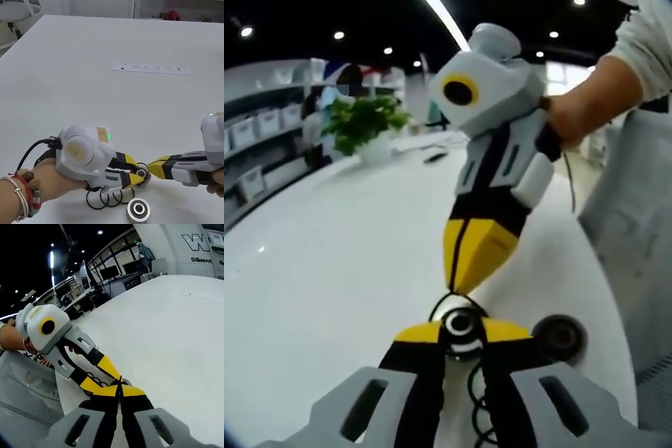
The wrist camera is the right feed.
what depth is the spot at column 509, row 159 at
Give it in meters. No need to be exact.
0.12
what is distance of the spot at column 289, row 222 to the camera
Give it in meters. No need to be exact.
0.37
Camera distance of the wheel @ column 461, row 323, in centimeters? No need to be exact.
12
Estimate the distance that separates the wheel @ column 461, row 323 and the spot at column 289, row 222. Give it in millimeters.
467
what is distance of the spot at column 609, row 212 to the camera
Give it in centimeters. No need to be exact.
20
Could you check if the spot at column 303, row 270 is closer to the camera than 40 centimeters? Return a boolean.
true
